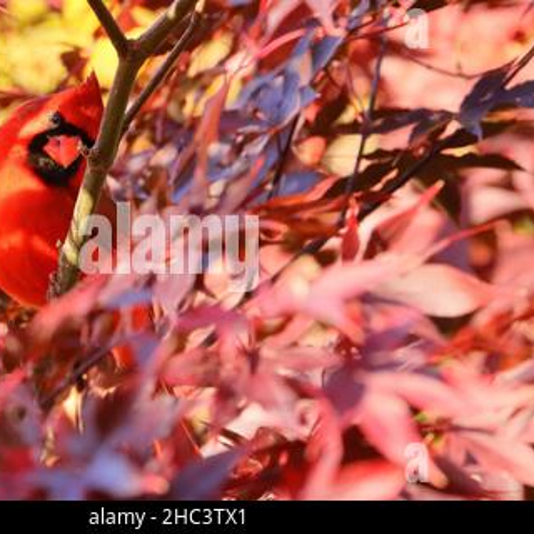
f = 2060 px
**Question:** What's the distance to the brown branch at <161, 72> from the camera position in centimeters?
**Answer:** The camera is 109.6 centimetres from the brown branch at <161, 72>.

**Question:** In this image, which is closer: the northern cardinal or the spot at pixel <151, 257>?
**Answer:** The spot at pixel <151, 257> is the nearer one.

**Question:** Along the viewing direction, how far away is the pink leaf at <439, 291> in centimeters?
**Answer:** Depth: 100.9 centimetres.

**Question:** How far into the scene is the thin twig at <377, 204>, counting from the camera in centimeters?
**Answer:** Roughly 115.5 centimetres from the viewpoint.

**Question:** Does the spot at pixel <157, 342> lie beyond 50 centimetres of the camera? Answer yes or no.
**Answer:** Yes

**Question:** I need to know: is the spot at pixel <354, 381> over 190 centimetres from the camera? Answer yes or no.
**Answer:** No

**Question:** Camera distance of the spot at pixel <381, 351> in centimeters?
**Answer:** Its depth is about 98.7 centimetres.

